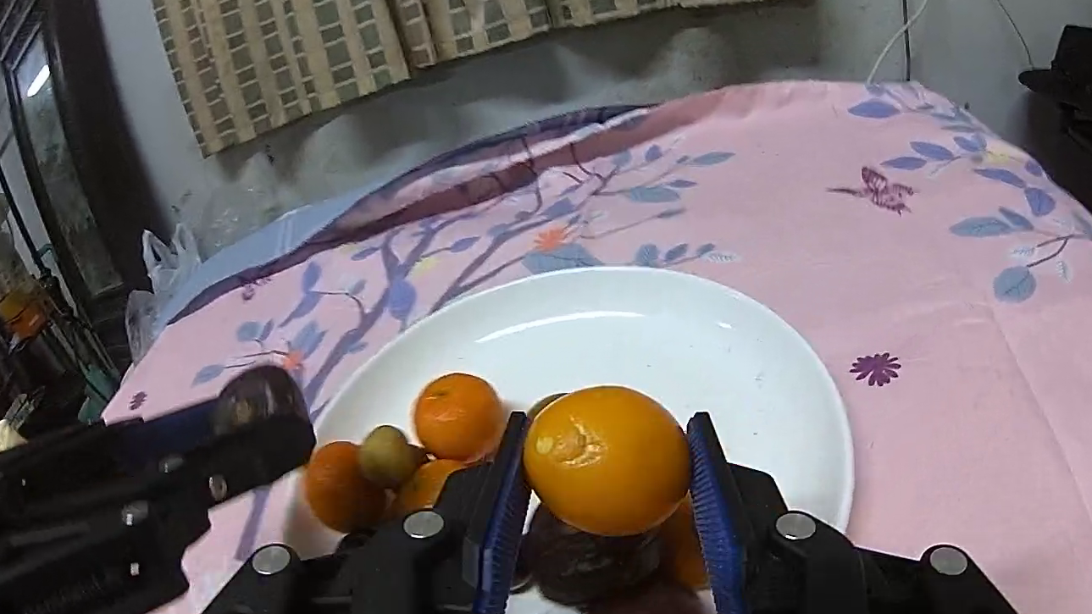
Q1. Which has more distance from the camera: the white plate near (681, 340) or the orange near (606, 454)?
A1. white plate

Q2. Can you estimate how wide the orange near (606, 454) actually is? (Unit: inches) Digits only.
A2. 1.3

